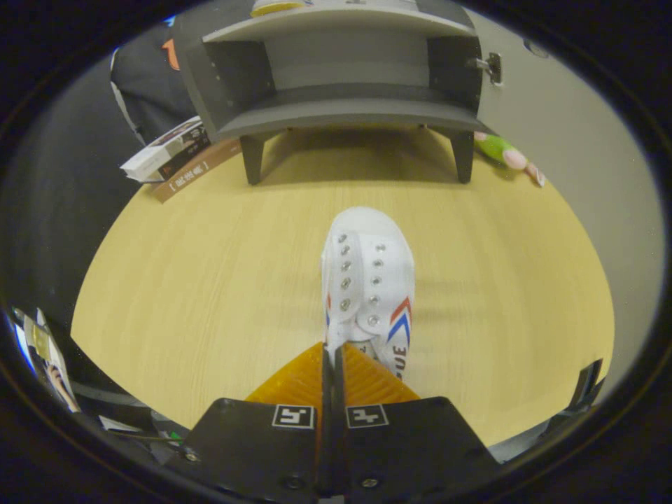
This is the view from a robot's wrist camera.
### Judge whether the white shoe at x=368, y=280 lies more than 350 millimetres away from the camera.
No.

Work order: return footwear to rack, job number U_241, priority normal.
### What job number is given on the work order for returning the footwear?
The job number is U_241.

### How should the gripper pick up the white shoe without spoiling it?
Grip it gently by the heel end and lift it slowly, so the white material isn't crushed or scuffed.

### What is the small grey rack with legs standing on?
It is standing on a light wood-coloured surface.

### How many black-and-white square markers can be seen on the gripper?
There are two of them, one on each side of the gripper.

